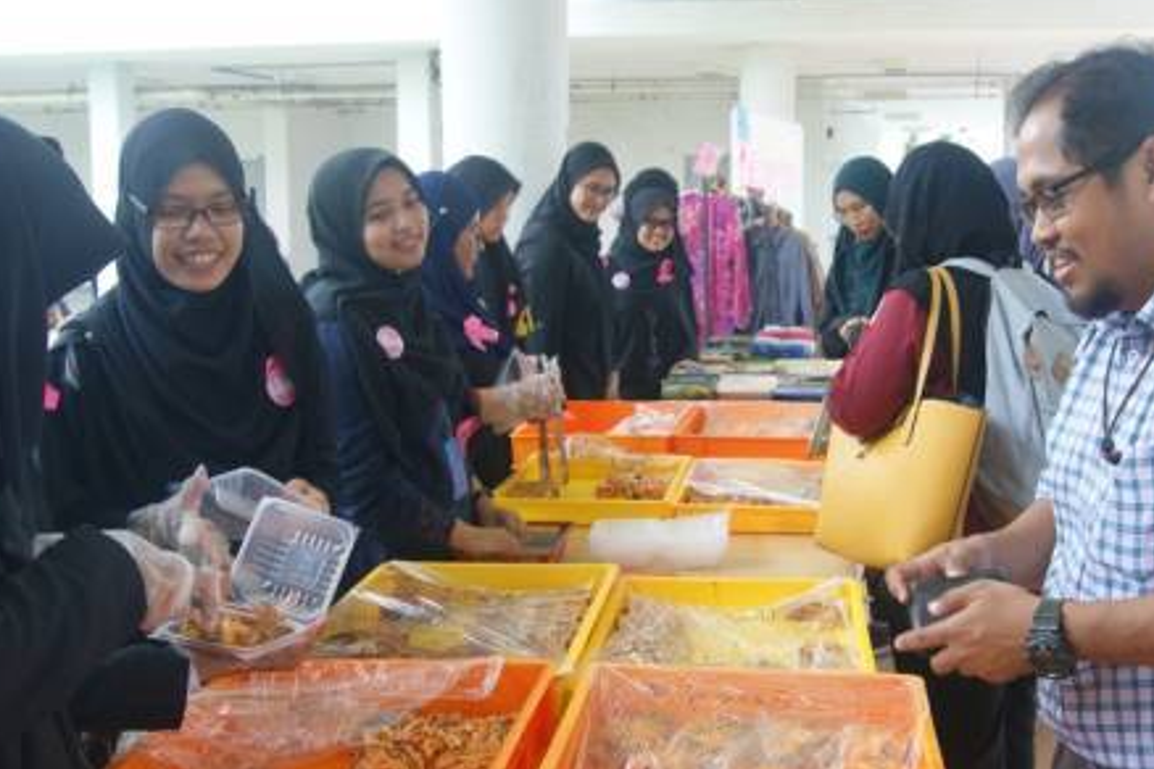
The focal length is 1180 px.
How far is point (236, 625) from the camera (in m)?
1.30
